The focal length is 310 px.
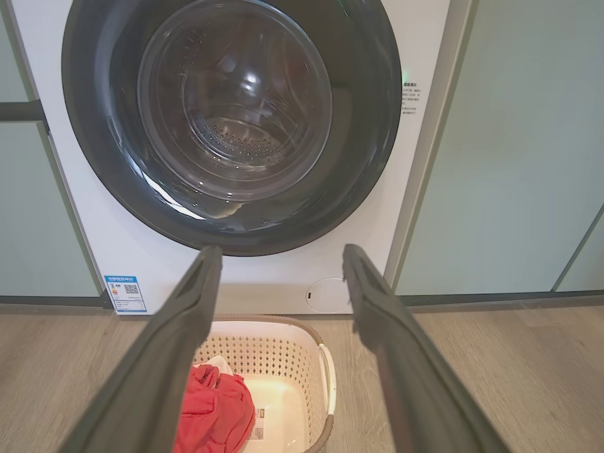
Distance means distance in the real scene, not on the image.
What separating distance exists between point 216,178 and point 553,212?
0.673 metres

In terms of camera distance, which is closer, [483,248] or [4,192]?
[4,192]

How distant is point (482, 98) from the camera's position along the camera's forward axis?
1.610 feet

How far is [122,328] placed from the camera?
70.7cm

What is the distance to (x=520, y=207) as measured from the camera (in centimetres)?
61.9

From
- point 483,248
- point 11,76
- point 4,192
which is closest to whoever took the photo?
point 11,76

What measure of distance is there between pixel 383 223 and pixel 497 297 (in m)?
0.400

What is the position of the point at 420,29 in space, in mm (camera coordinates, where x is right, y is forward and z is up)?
(165, 424, 274)

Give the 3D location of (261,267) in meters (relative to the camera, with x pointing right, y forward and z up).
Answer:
(-0.084, 0.641, -0.083)

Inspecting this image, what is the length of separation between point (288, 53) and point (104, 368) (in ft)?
2.268

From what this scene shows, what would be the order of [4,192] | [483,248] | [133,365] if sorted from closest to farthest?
[133,365] → [4,192] → [483,248]

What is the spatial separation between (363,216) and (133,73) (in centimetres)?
44.2

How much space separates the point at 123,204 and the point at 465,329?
0.790 m

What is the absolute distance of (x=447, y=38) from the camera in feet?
1.435

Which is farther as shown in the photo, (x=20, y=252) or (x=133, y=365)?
(x=20, y=252)

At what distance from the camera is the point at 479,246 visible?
66.3 cm

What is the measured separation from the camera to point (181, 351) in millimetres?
74

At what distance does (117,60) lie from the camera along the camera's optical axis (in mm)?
405

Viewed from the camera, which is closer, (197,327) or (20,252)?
(197,327)

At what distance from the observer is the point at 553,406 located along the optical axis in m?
0.604

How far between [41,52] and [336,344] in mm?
733

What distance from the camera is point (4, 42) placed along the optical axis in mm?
388

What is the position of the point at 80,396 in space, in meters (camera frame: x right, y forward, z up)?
(-0.422, 0.571, -0.324)
